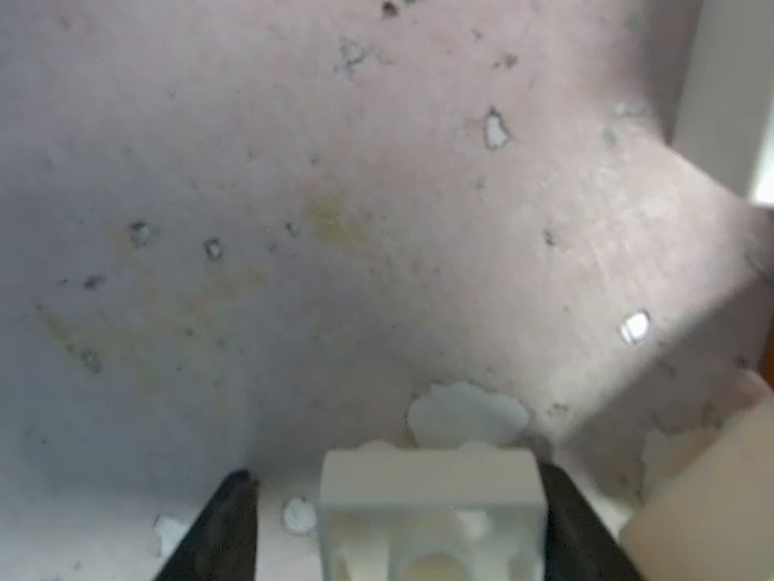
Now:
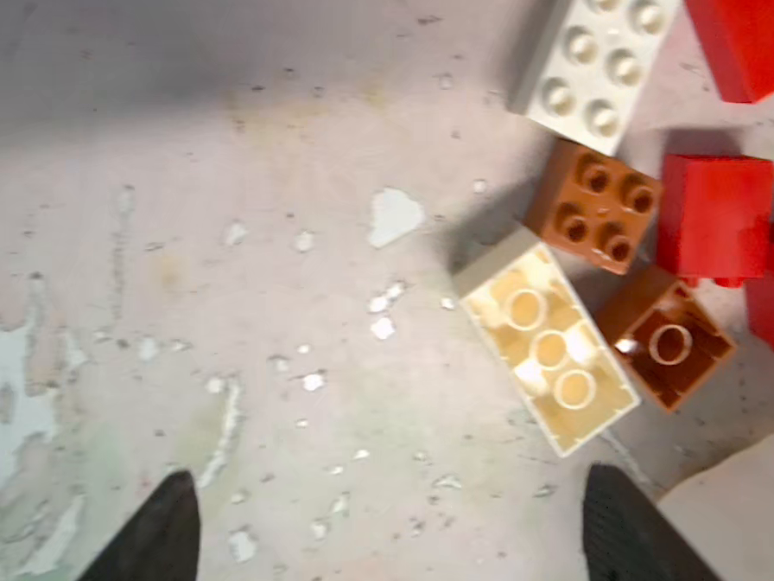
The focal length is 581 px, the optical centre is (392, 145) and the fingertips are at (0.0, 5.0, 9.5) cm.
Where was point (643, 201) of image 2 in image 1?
out of view
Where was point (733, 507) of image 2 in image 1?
out of view
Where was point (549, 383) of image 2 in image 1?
out of view
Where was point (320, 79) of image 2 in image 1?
[207, 225]
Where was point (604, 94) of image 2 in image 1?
out of view
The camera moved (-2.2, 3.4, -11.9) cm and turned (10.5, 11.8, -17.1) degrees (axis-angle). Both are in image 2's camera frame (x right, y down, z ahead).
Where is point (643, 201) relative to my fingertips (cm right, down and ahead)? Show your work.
Match in image 1: out of view, so can't triangulate
Depth by eye ≈ 18.8 cm
Right of the camera = (x − centre x) × depth / focal length = (643 − 392) × 18.8 / 581 = 8.1 cm
Down from the camera = (y − centre y) × depth / focal length = (201 − 145) × 18.8 / 581 = 1.8 cm
Offset = (right, down, depth) − fingertips = (8.1, 1.8, 18.8) − (0.0, 5.0, 9.5) = (8.1, -3.2, 9.3) cm
Would closing now pinch that exact spot? no
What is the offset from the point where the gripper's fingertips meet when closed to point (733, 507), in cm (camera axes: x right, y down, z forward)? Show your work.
Match in image 1: out of view, so can't triangulate
Depth by eye ≈ 19.7 cm
Right of the camera ≈ 11.6 cm
Down from the camera ≈ 11.4 cm
Offset = (right, down, depth) − fingertips = (11.6, 11.4, 19.7) − (0.0, 5.0, 9.5) = (11.6, 6.4, 10.2) cm
Would closing now pinch that exact spot? no
